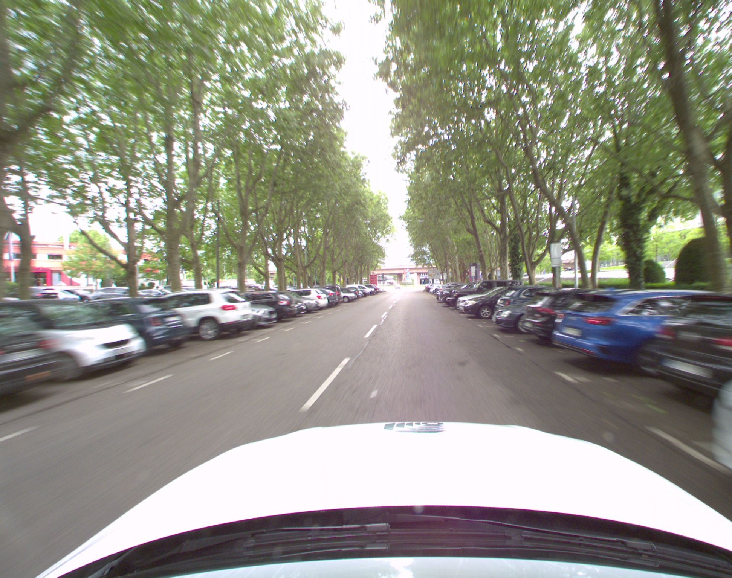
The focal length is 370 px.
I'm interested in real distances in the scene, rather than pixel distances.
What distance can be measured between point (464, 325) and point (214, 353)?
8.37 metres

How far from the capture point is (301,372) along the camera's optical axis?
6.75m

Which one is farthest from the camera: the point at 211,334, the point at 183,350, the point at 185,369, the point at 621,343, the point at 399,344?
the point at 211,334

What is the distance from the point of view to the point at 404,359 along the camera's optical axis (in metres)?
7.58

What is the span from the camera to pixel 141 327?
32.4 ft

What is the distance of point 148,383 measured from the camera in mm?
6882

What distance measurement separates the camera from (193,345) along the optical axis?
11.7 meters

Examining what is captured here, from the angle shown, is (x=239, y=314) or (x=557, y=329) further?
(x=239, y=314)

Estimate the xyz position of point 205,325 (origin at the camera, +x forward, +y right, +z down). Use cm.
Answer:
(1246, -505, 114)

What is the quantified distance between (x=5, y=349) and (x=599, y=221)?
120ft

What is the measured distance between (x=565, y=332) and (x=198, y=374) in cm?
736

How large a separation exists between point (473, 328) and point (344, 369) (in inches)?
264

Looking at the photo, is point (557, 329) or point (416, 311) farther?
point (416, 311)

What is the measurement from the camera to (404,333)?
461 inches

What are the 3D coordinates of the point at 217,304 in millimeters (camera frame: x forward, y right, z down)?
(12506, -4689, 472)

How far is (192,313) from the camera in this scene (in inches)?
492

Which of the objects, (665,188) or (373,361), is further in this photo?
(665,188)

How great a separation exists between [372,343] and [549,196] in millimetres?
11012

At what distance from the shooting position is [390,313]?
19.2 meters

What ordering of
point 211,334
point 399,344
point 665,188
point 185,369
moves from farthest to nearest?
point 665,188
point 211,334
point 399,344
point 185,369

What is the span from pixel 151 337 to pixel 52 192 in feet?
68.2

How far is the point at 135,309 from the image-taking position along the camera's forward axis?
33.1ft

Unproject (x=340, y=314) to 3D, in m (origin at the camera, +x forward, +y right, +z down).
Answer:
(20.70, -1.26, 1.38)
